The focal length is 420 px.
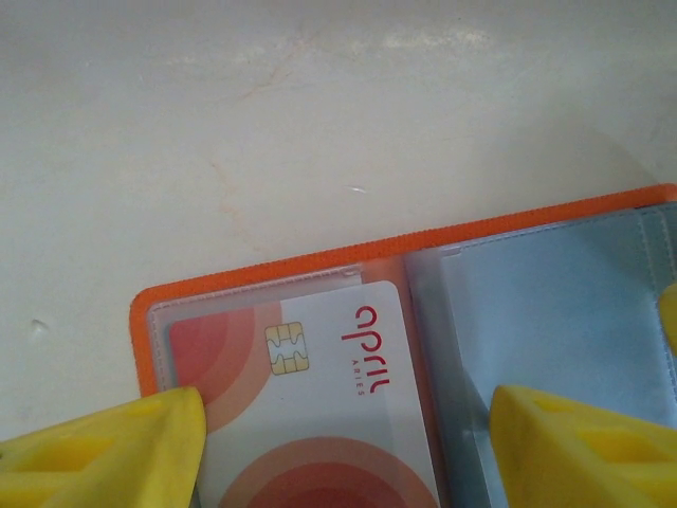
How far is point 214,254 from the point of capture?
105 millimetres

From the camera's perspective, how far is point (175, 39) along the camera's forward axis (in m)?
0.107

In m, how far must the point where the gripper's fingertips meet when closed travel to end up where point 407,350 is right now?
0.020

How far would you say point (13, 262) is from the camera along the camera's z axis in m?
0.104

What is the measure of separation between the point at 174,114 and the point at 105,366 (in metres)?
0.066

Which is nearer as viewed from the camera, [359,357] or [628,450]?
[628,450]

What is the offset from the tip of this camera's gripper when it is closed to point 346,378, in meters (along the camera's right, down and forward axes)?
(0.000, -0.005, 0.005)

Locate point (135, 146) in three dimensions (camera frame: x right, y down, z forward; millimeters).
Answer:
(-52, -27, 106)

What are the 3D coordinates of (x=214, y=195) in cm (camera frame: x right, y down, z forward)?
(-3.2, -1.5, 10.6)

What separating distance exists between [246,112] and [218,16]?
0.087ft

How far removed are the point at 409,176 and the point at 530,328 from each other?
0.048 m

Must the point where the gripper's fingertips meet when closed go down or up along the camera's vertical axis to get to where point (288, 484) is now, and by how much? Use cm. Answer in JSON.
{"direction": "down", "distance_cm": 2.0}

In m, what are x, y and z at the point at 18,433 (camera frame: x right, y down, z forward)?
(-0.080, 0.045, 0.103)

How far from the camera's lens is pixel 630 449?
0.227 ft

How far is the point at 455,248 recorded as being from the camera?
10.1 cm

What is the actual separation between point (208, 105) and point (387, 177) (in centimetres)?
5.0

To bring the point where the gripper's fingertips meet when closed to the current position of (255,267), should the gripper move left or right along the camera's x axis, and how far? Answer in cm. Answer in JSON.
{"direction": "left", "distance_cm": 2.3}

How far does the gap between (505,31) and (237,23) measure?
0.070 m

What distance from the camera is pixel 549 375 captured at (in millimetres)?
99

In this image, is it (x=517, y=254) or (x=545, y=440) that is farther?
(x=517, y=254)

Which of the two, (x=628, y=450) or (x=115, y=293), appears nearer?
(x=628, y=450)

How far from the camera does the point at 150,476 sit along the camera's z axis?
0.233 ft

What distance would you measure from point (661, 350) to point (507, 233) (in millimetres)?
47

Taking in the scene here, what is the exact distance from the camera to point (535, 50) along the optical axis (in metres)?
0.109

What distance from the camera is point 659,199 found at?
10.7 cm
